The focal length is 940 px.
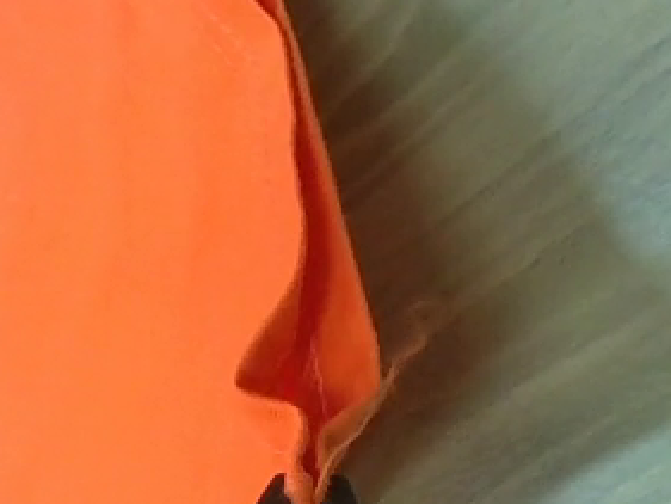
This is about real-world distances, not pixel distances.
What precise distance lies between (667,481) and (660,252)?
0.050 metres

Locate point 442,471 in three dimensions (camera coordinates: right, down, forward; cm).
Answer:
(2.7, 5.5, 22.9)

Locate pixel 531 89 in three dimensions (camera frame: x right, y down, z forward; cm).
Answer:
(4.3, -3.5, 20.9)

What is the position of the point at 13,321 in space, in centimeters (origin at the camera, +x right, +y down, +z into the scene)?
(-9.9, 2.2, 28.8)

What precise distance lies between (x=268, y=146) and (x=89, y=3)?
0.225 feet

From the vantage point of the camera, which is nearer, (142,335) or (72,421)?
(142,335)

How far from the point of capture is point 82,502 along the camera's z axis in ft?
0.917

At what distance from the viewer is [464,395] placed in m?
0.224

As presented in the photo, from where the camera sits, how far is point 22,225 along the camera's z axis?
0.917ft

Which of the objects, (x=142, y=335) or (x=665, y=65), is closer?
(x=665, y=65)

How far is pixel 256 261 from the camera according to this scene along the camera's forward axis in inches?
8.97

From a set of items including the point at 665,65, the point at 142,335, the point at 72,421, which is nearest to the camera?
the point at 665,65

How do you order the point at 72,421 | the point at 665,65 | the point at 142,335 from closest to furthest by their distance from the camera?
1. the point at 665,65
2. the point at 142,335
3. the point at 72,421

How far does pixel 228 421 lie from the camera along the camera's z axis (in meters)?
0.238

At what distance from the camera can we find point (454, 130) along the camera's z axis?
0.721ft

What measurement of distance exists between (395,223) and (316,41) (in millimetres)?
49

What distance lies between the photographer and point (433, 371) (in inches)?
9.00

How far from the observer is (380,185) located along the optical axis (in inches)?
9.14

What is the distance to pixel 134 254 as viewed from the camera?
0.254m

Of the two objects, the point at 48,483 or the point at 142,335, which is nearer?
the point at 142,335
